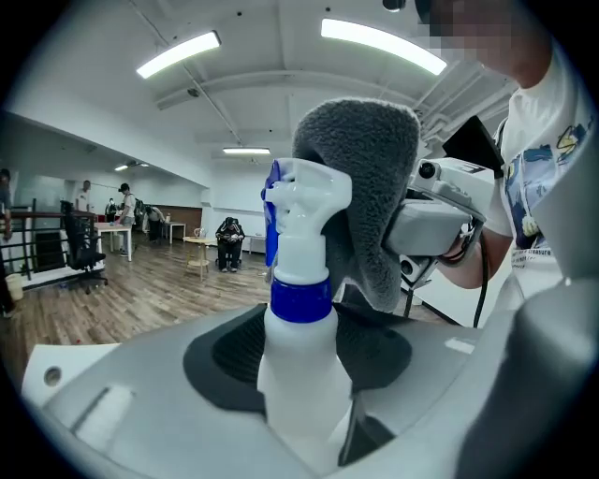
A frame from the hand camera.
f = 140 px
How far away does the spot at (234, 252) sit from the point where this was shot?
Answer:
2.95 m
Which has the lower depth value, the spot at (213, 291) or the spot at (233, 178)?
Answer:
the spot at (213, 291)
What's the distance from my viewpoint to the spot at (252, 191)?
Answer:
4.34 m
Distance of the spot at (206, 310) from the lens?
Answer:
1.42 m
Do you think the spot at (252, 136) or the spot at (181, 237) is closer to the camera?
Answer:
the spot at (252, 136)
Not the pixel distance, the real one: how far is the spot at (206, 310) from the spot at (213, 291)?
Answer:
0.48 m
